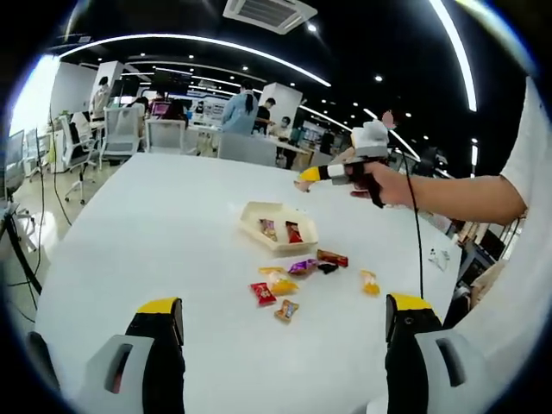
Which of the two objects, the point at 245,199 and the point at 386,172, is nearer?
the point at 386,172

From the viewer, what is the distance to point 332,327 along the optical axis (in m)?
0.252

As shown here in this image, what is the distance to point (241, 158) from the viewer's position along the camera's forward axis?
114.3 cm

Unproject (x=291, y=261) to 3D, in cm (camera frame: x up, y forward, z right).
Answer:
(-10.5, 38.5, 2.4)

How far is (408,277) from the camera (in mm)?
445

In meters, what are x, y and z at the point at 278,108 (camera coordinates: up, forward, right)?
(3.304, 5.109, -0.081)

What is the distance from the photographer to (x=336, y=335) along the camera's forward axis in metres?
0.237

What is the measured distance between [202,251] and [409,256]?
718mm

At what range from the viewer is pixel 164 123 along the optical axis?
131.6 cm

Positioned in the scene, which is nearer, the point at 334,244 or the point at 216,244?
the point at 216,244

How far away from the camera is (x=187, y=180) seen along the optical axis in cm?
59.8

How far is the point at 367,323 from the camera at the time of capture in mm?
271

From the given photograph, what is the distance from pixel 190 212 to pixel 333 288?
38.3 cm

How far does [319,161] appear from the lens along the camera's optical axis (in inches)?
198.24

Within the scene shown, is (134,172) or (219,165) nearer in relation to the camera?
(134,172)

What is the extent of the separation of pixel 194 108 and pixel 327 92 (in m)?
4.621

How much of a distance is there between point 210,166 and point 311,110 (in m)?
5.863
